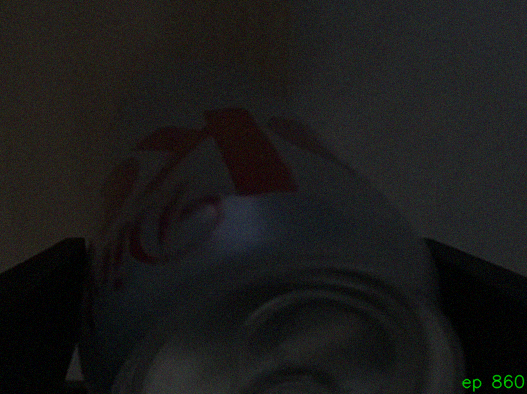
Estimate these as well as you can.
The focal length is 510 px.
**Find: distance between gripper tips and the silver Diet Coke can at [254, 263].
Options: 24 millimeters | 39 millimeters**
39 millimeters

